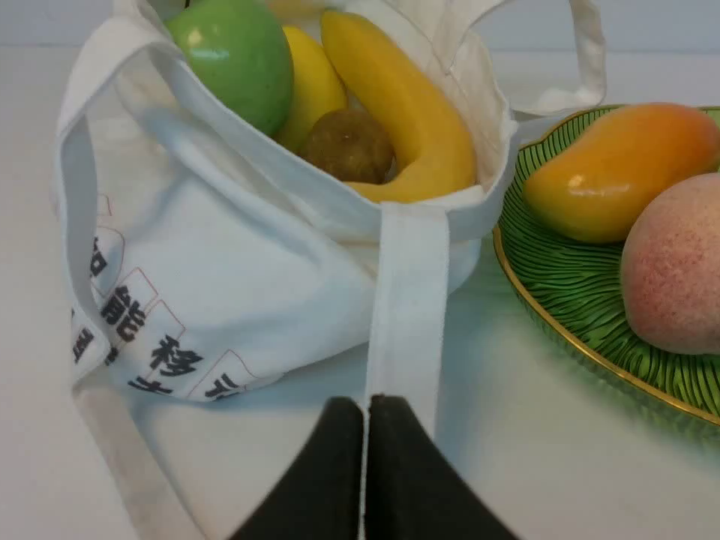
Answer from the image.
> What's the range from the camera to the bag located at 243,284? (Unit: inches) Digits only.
9.8
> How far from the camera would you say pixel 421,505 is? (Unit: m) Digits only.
0.080
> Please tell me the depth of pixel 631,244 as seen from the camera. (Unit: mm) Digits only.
292
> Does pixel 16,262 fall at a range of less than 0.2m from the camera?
nope
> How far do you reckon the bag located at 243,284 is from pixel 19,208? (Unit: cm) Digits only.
21.4
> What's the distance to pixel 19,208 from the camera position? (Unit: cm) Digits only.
39.2
